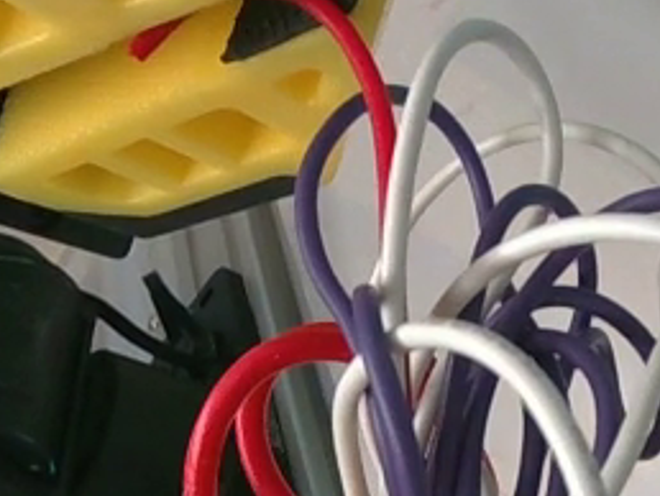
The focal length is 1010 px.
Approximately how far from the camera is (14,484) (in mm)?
330

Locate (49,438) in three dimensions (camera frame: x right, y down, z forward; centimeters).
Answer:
(-8.8, 6.1, 32.9)

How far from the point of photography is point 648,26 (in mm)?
303

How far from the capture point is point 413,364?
8.3 cm

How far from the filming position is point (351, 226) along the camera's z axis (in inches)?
15.98

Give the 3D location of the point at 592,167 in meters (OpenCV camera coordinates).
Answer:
(0.079, -0.024, 0.299)

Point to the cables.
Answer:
[461,456]

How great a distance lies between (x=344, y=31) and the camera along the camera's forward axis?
8.7 cm

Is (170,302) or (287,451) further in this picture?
(170,302)

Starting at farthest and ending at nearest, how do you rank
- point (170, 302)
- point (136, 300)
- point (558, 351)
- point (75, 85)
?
1. point (136, 300)
2. point (170, 302)
3. point (75, 85)
4. point (558, 351)

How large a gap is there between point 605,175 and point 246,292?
0.20 meters

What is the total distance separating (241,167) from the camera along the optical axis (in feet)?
0.37

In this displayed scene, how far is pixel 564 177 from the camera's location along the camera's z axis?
30.9 centimetres

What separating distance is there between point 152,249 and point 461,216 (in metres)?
0.26

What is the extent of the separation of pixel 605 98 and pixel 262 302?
0.18 meters

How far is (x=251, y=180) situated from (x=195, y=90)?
0.02m

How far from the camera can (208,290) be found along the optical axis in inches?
18.68

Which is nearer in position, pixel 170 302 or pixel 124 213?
pixel 124 213
